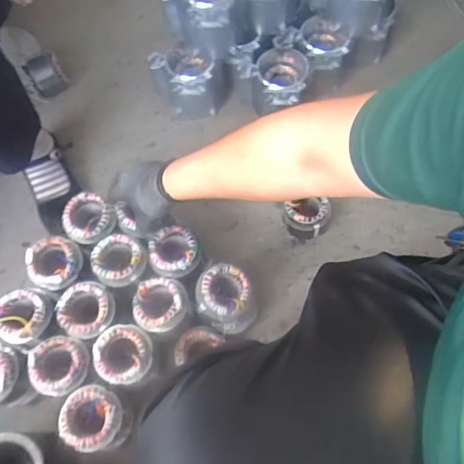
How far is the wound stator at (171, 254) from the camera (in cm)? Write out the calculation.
Edges: (148, 252), (200, 252)
Real size ~ 8.5 cm
Size in the image = 200 - 148 = 52 px
Focal length ~ 480 px
Distance from the camera = focal length * real size / size in the image = 480 * 8.5 / 52 = 78.5 cm
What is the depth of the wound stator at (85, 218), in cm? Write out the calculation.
Edges: (61, 218), (116, 218)
Real size ~ 9.3 cm
Size in the image = 116 - 61 = 55 px
Distance from the camera = focal length * real size / size in the image = 480 * 9.3 / 55 = 81.2 cm
